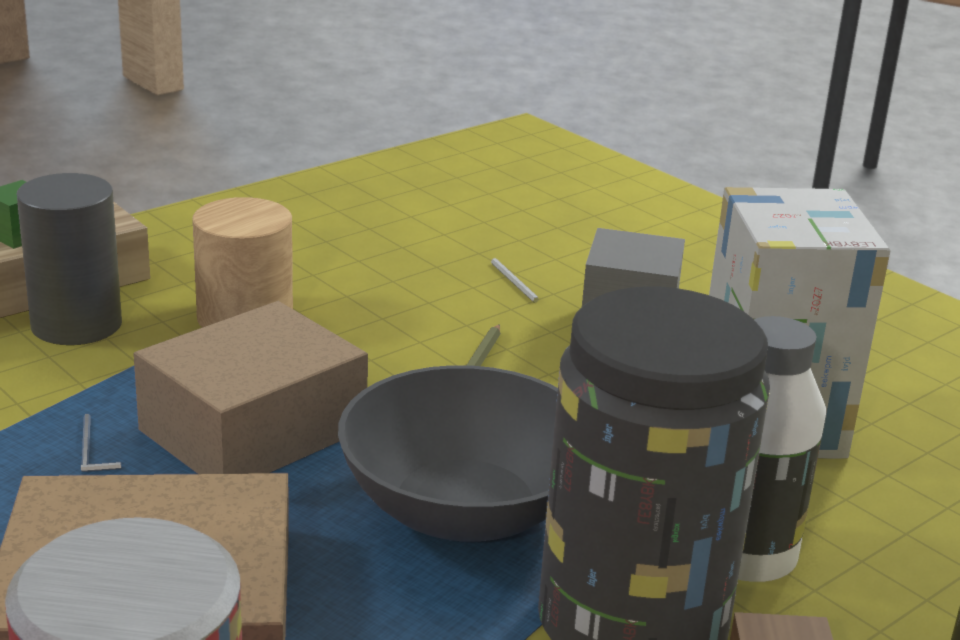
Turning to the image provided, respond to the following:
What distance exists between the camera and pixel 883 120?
275.1 cm

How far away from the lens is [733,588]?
60.2 centimetres

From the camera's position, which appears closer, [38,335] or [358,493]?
[358,493]

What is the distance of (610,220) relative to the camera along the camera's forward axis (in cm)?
101.9

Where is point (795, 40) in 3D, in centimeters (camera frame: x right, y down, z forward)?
(75.9, -67.2, 351.9)

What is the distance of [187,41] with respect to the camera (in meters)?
3.269

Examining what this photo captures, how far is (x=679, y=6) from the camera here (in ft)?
12.240

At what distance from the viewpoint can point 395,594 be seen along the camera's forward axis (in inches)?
25.38

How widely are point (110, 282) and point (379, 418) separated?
0.203 m

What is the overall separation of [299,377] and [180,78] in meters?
2.367

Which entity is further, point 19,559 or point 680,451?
point 19,559

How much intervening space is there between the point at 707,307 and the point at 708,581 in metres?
0.109

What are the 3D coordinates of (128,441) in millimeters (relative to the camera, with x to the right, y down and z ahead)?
(-178, 62, 741)

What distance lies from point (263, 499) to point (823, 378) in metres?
0.288

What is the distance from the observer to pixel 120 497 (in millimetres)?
643

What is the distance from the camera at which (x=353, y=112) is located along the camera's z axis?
292.2cm

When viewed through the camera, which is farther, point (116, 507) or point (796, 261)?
point (796, 261)
